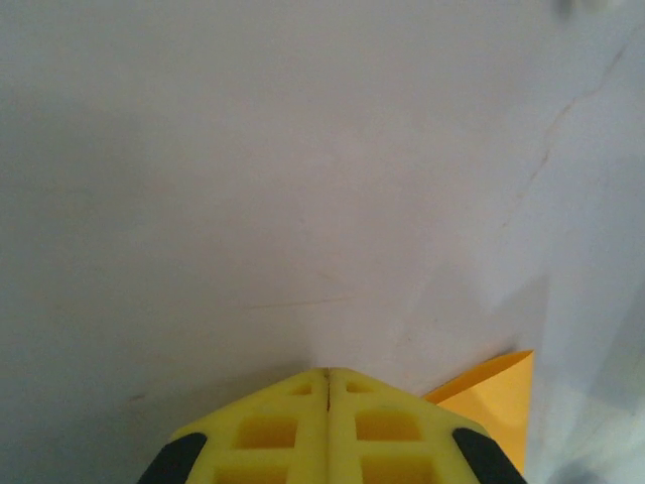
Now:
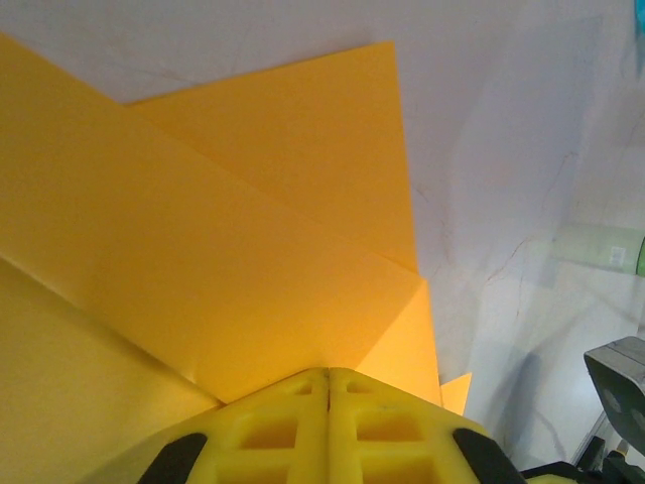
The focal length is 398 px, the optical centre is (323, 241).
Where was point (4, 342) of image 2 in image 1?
out of view
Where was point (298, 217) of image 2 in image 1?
hidden
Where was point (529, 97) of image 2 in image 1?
[613, 316]
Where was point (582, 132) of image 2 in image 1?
out of view
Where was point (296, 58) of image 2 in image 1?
[470, 352]
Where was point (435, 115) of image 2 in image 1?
[542, 353]
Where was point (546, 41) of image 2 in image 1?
[629, 274]
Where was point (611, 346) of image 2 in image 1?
out of view
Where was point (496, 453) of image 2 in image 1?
on the gripper
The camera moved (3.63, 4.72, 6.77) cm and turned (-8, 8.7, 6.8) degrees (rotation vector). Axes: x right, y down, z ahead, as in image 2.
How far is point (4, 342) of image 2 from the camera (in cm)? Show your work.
Same point in image 1: out of view, so can't triangulate
Depth by eye ≈ 5.1 cm
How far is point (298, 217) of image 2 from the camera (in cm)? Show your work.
Same point in image 1: hidden, so can't triangulate
Depth by eye ≈ 7.8 cm
